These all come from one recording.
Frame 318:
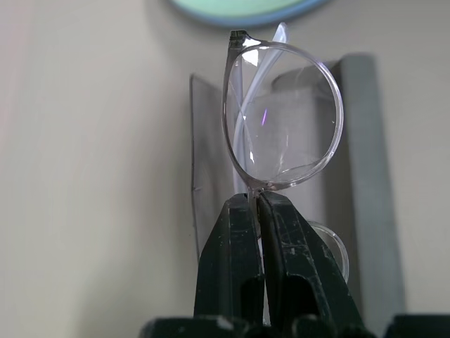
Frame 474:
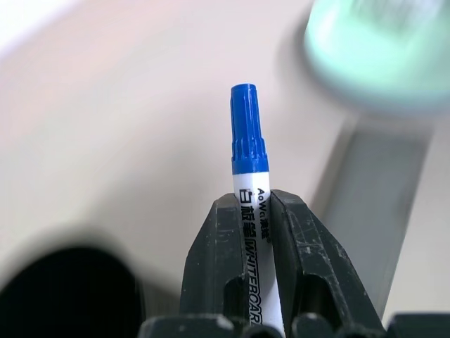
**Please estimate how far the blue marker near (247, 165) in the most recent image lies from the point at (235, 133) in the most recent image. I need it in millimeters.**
14 millimeters

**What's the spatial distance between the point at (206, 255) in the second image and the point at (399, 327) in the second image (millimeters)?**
40 millimeters

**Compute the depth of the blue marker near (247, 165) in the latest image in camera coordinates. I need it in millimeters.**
99 millimeters

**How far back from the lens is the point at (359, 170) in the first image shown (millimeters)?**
143 millimeters

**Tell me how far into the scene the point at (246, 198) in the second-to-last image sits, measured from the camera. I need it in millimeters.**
95 millimeters

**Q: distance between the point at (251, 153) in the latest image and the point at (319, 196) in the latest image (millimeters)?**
147 millimeters

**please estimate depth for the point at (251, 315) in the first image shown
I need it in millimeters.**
61 millimeters

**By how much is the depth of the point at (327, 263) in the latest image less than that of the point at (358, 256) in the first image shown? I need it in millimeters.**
77 millimeters

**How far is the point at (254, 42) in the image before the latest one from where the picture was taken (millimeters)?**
128 millimeters

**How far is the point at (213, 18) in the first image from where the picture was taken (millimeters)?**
192 millimeters

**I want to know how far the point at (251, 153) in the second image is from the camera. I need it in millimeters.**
100 millimeters

